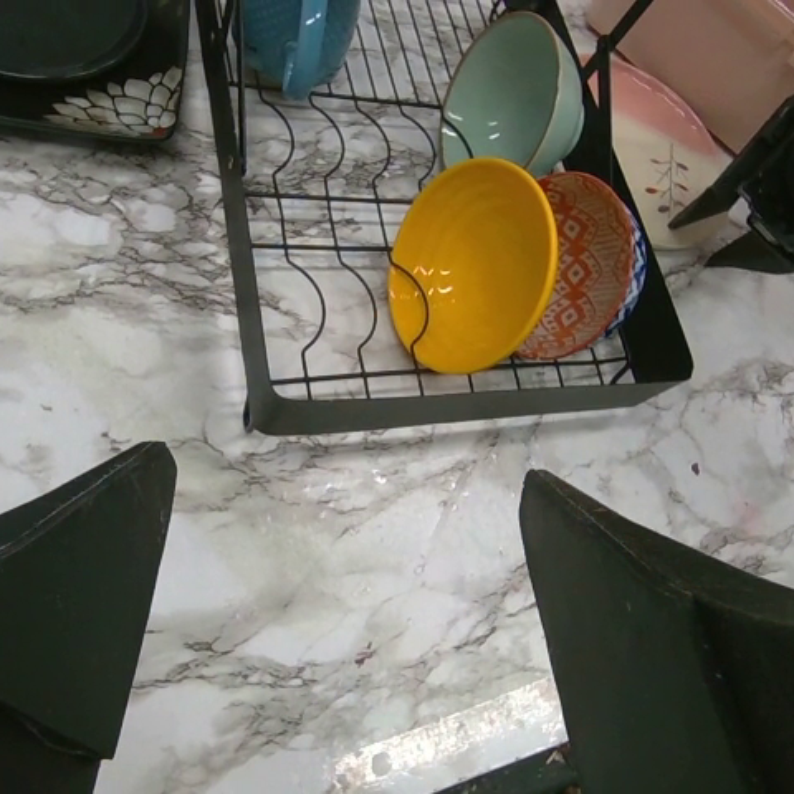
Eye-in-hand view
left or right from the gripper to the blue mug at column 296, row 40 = Left
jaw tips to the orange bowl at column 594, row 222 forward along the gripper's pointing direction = 25.4 cm
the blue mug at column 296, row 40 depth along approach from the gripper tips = 33.6 cm
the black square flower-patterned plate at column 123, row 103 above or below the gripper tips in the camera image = Above
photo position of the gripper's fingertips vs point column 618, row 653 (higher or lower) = Higher
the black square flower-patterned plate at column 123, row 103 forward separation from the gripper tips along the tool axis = 33.2 cm
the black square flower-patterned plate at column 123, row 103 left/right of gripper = Left
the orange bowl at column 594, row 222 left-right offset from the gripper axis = Right 14.5 cm
